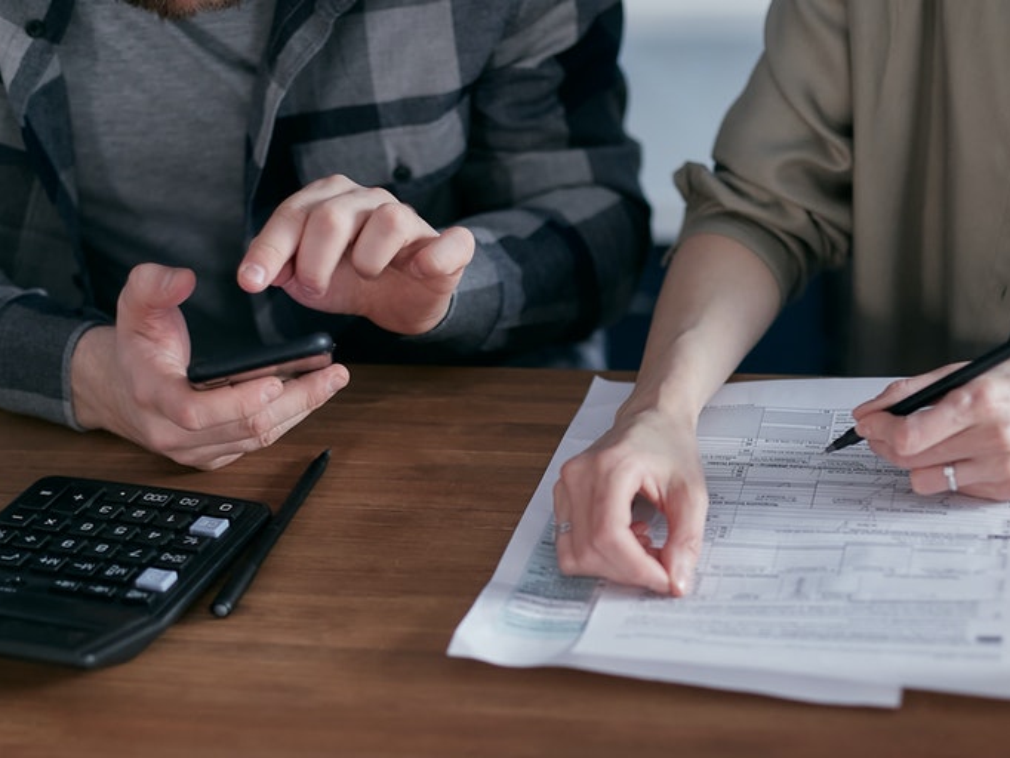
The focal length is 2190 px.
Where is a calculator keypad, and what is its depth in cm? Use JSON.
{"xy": [95, 544], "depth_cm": 96.6}
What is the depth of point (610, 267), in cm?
130.0
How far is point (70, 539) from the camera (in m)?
0.972
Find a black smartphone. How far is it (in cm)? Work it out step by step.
Location: (262, 361)
Edges: (188, 375), (330, 350)
Size in the image = √((330 − 188)² + (375 − 350)²) = 144 px
Physical size ≈ 6.7 cm
Depth = focal length × physical size / size in the image = 2190 × 6.7 / 144 = 101.9 cm
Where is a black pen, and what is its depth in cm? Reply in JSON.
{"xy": [988, 361], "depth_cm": 94.8}
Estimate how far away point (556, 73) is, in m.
1.302
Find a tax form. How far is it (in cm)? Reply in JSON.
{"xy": [791, 570], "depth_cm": 91.9}
